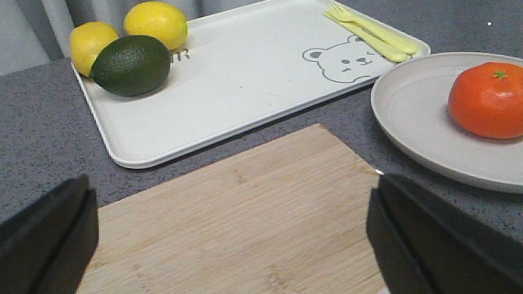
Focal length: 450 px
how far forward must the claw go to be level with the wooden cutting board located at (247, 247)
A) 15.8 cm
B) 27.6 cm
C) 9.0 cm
A
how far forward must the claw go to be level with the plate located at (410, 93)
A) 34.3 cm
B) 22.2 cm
A
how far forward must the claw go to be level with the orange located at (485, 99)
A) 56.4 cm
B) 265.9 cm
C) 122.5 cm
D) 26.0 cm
D
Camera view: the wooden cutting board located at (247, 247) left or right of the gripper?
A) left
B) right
B
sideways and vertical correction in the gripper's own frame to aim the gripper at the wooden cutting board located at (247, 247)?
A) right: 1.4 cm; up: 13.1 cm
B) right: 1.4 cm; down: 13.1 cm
B
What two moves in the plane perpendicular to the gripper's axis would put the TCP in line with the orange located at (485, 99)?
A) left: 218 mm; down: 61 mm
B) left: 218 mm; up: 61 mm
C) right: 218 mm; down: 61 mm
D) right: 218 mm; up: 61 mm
C
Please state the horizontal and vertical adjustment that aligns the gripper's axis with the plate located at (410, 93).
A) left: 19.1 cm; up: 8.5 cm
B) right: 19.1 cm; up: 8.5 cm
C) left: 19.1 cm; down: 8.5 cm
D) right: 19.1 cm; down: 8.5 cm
D
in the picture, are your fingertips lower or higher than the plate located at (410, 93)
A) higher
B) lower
B
